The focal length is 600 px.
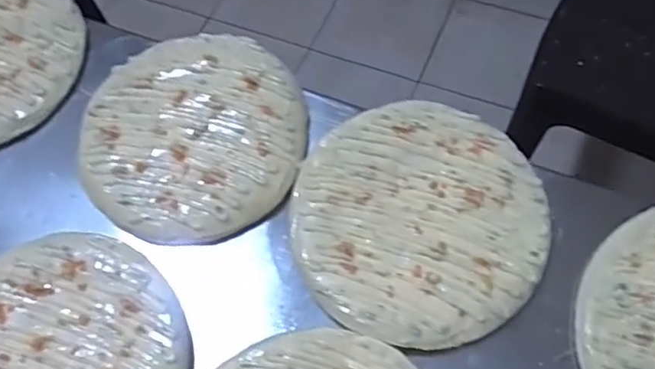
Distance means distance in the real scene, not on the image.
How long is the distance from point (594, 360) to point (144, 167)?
1.264 feet

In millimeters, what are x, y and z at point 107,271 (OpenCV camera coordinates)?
(-175, 69, 483)

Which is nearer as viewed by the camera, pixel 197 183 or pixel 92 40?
pixel 197 183

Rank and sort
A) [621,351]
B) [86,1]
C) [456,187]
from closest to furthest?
[621,351], [456,187], [86,1]

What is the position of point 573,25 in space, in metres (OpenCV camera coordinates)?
(0.393, -0.254, 0.964)

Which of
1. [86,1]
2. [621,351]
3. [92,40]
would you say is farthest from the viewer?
[86,1]

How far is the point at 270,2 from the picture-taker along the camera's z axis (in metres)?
1.63

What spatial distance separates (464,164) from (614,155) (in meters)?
0.99

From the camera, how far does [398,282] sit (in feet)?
1.50

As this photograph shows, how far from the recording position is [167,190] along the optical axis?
0.51 meters

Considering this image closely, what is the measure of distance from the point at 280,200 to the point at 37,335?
213 mm

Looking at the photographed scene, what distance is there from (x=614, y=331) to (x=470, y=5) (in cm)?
130.2

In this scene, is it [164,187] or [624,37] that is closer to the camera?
[164,187]

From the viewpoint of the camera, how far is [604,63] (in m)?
0.96

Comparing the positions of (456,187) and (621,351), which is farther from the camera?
(456,187)

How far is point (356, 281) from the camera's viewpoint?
18.20 inches

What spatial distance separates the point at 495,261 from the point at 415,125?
13.2cm

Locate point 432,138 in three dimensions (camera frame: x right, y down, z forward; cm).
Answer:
(8.8, -3.9, 50.5)

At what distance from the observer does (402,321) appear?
442 mm

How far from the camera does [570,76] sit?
94.5cm

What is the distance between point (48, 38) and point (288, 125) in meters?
0.25

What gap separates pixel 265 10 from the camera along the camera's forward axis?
161.7 cm

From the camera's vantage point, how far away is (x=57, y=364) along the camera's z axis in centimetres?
45.4
